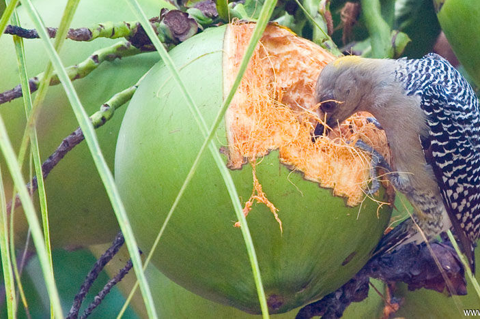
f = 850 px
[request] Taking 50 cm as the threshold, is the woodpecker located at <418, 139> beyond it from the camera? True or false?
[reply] true
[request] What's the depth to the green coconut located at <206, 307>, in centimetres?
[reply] 62.2 cm
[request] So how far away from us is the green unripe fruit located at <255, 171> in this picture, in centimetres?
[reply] 50.1 cm
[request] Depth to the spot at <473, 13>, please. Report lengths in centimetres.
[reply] 65.0 cm
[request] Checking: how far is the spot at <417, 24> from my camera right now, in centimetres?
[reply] 81.2 cm
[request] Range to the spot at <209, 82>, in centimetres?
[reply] 51.1 cm
